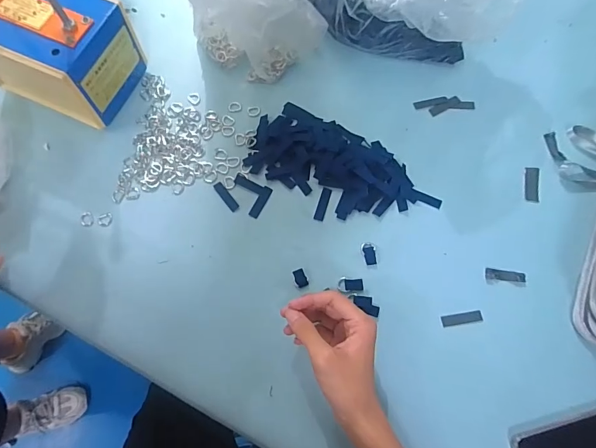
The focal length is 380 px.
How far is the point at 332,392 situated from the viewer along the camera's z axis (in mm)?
359

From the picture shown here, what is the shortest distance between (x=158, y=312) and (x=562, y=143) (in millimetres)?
584

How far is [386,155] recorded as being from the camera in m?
0.525

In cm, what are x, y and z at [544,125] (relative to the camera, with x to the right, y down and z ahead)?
(34.9, -14.0, 56.5)

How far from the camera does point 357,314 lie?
1.288 feet

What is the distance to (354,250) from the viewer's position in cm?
49.0

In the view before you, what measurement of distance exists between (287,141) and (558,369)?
1.406ft

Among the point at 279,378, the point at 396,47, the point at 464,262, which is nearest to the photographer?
the point at 279,378

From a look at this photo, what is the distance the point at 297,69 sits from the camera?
570mm

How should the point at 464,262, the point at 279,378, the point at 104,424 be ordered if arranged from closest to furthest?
the point at 279,378 < the point at 464,262 < the point at 104,424

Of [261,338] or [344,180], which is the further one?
[344,180]

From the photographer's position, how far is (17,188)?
49.9 cm

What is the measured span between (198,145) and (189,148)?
0.045 ft

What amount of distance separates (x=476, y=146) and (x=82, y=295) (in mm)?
553

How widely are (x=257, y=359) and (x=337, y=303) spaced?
0.399 feet

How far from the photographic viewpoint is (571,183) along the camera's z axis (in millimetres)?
525

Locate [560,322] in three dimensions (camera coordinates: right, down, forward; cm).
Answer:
(31.0, 11.7, 47.0)

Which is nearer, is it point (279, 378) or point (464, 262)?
point (279, 378)

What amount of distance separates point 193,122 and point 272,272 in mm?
246

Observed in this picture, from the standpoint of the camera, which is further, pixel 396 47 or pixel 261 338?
pixel 396 47

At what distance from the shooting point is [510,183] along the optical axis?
1.736 feet

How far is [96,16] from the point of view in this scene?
44.8 cm

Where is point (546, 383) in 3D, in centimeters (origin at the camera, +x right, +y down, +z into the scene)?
(28.5, 18.3, 45.4)
